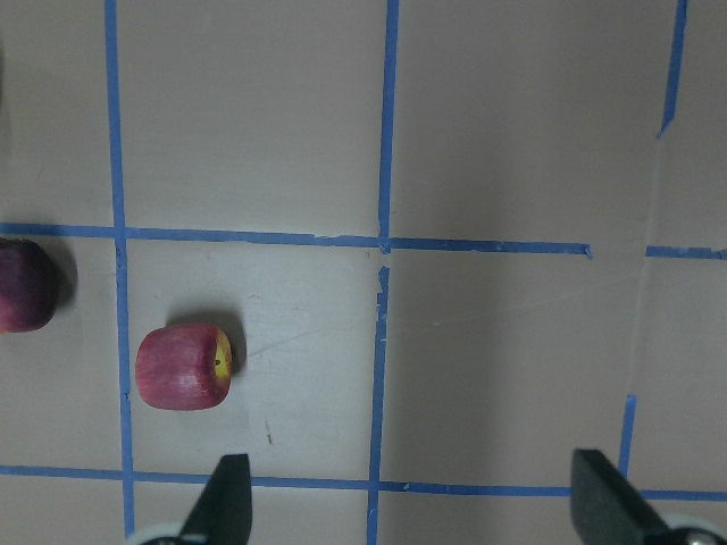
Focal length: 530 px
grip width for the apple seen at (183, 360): 8 centimetres
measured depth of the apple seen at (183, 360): 43 centimetres
